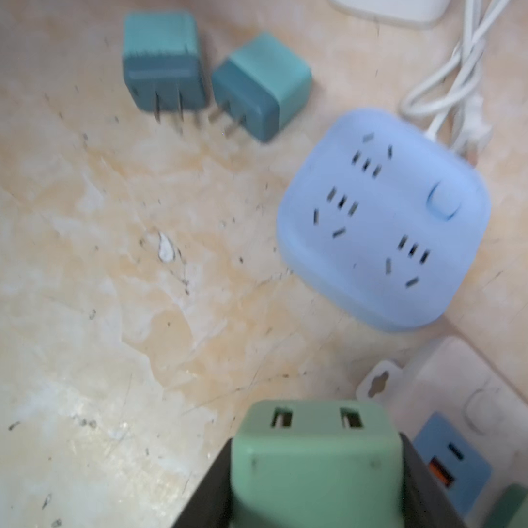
With scissors working down from the picture's top, which of the green plug or the blue socket do they reach first? Answer: the blue socket
Suppose we store range-from-camera for the green plug and the blue socket. Which gets the maximum of the two ranges, the blue socket or the green plug? Answer: the blue socket
Assuming grippers parked at each side edge of the image and the closer one picks things up, will the left gripper pick up the blue socket? Answer: no
Which vertical edge of the frame is the closest one to the blue socket, right or left? Answer: right
